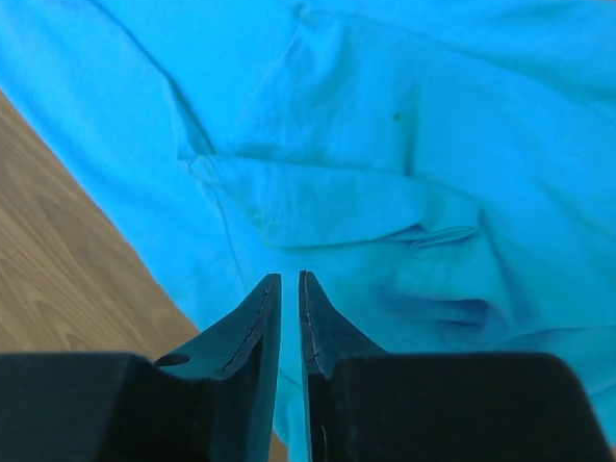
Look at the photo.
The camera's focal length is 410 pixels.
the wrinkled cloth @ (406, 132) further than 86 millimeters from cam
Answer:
Yes.
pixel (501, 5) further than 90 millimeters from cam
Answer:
Yes.
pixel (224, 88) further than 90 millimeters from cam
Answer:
Yes.
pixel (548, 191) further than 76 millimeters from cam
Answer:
Yes.
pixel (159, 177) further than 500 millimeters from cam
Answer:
No.
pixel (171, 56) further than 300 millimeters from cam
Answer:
No.
